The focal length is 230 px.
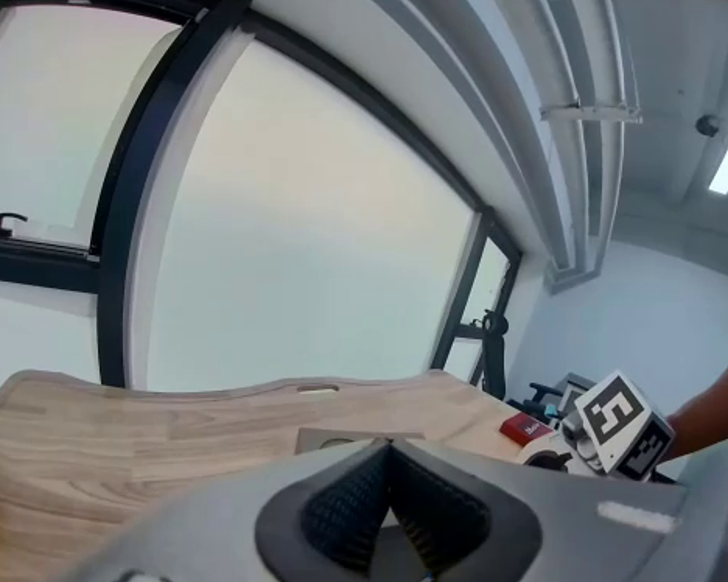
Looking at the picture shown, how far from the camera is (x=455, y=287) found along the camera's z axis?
1515 mm

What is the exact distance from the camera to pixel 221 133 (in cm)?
61.7

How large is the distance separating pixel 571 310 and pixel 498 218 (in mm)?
1864

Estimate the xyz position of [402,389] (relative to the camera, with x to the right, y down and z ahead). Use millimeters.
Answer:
(122, 319, 708)

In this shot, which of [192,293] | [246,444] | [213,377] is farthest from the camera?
[213,377]

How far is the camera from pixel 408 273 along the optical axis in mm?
1236

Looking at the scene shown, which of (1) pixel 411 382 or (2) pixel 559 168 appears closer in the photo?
(1) pixel 411 382

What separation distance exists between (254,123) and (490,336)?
1.513m

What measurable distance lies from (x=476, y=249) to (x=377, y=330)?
896mm

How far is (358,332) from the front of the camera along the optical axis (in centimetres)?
111.8

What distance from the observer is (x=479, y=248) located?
1.499m

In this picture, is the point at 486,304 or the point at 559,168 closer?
the point at 559,168

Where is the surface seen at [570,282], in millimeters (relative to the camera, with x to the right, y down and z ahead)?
(2565, -194, 2353)

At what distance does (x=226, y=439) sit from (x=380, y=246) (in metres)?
0.941

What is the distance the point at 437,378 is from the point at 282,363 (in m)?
0.652

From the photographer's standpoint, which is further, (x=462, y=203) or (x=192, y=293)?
(x=462, y=203)

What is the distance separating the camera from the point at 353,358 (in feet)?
3.727

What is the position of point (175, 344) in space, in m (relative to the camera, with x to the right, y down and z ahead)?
(-0.622, 0.154, 0.650)

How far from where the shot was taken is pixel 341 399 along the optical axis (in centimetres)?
55.5

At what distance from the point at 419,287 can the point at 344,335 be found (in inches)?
20.75

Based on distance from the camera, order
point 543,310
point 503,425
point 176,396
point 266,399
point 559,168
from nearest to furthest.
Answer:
point 176,396
point 266,399
point 503,425
point 559,168
point 543,310

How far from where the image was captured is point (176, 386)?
66.1 centimetres

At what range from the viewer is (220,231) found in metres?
0.688
